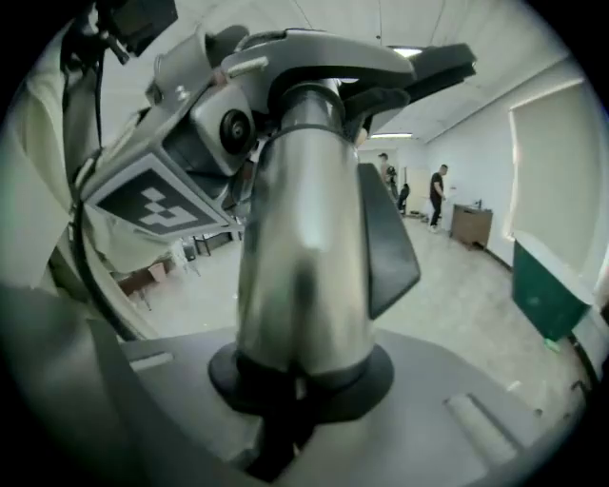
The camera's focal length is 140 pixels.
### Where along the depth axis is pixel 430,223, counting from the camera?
337.4cm

